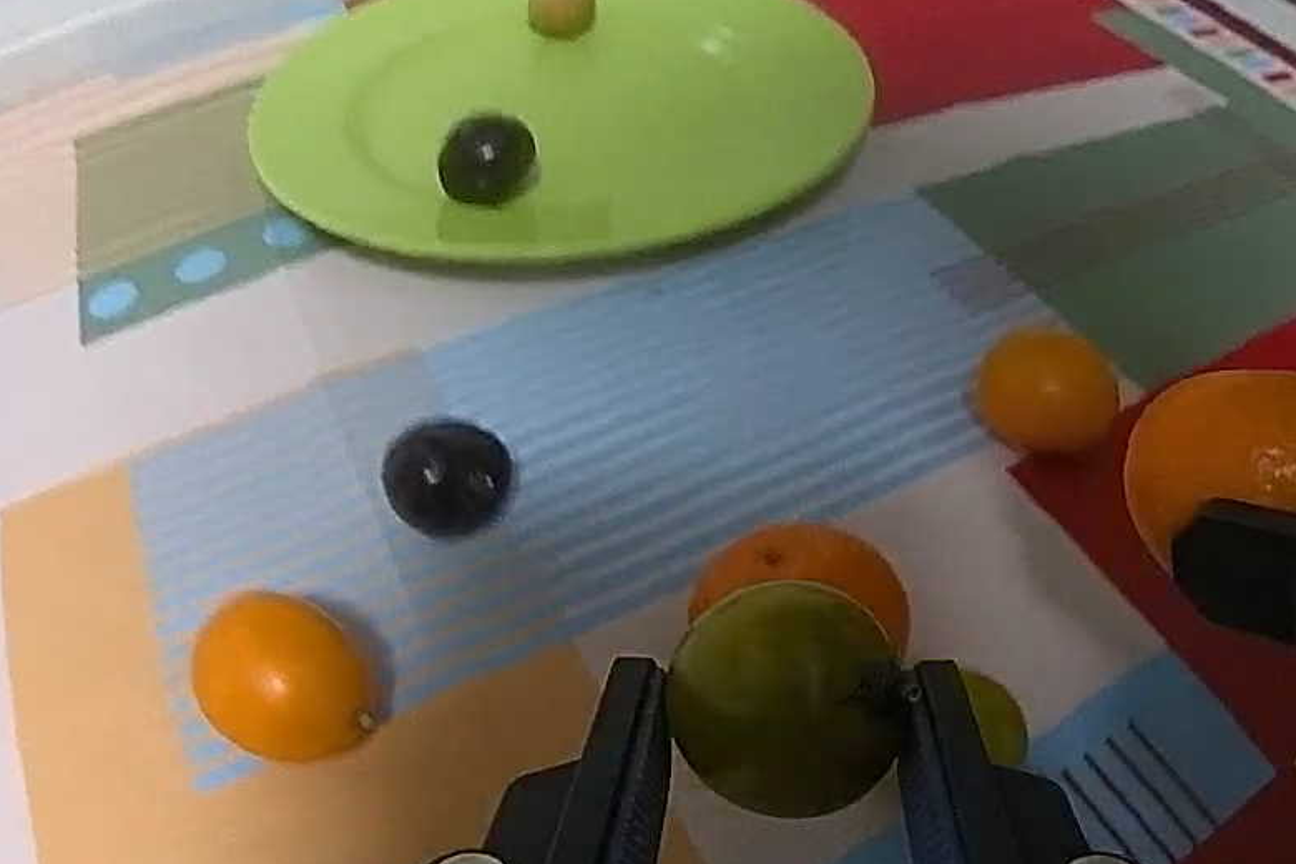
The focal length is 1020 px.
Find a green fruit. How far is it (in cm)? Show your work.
Location: (780, 693)
Edges: (667, 698), (898, 698)
Apparent span = 898 - 667 = 231 px
True span ≈ 2.6 cm
Distance from the camera = focal length * true span / apparent span = 1020 * 2.6 / 231 = 11.5 cm
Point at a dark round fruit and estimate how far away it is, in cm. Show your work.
Location: (447, 476)
Edges: (448, 421), (448, 535)
Apparent span = 535 - 421 = 114 px
True span ≈ 2.5 cm
Distance from the camera = focal length * true span / apparent span = 1020 * 2.5 / 114 = 22.4 cm
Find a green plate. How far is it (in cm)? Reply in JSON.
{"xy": [715, 93], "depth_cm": 35.5}
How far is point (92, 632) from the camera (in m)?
0.191
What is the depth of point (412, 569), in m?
0.214
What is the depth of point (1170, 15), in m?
0.477
